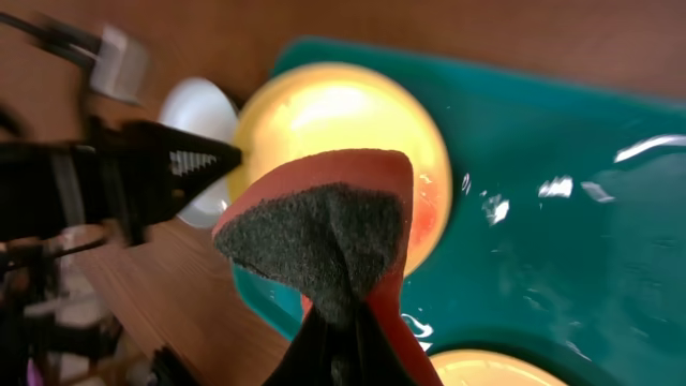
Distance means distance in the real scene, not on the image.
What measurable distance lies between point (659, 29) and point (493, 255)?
176 millimetres

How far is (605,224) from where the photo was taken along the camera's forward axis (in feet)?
0.744

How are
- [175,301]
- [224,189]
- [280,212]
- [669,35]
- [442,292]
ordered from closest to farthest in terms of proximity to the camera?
[280,212]
[669,35]
[442,292]
[224,189]
[175,301]

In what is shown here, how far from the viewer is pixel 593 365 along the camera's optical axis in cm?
23.3

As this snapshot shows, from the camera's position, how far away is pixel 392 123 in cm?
28.1

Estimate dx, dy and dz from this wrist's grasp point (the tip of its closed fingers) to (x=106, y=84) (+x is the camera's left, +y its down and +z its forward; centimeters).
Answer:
(14.2, -10.0, 11.6)

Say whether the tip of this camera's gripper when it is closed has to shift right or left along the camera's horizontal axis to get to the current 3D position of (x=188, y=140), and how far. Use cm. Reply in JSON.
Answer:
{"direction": "left", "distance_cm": 11.1}

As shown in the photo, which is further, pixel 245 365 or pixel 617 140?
pixel 245 365

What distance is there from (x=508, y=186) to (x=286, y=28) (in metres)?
0.282

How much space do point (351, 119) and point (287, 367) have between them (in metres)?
0.246

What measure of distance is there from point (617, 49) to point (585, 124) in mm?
49

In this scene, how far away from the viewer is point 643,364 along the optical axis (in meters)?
0.218

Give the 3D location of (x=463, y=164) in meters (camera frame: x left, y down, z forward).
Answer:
(-0.099, -0.021, 0.277)

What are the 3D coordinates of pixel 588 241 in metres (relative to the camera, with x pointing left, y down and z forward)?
(-0.168, 0.034, 0.232)

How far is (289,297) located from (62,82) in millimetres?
669

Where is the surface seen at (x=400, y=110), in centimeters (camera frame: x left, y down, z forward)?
(-4.8, -6.3, 27.4)

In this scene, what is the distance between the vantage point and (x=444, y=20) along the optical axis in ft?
0.929

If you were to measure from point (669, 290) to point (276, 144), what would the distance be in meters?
0.294

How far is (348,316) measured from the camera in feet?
0.268

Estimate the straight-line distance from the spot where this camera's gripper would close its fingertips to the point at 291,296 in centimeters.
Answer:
31.5

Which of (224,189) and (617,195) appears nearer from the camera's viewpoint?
(617,195)

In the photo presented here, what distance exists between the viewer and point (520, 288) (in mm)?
257

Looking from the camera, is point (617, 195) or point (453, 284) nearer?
point (617, 195)

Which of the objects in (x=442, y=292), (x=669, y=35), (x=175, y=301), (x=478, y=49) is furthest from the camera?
(x=175, y=301)

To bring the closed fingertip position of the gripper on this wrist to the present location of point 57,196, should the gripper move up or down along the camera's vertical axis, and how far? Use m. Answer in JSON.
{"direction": "up", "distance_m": 0.032}

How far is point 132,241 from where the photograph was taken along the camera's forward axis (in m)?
0.230

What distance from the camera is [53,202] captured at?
208 mm
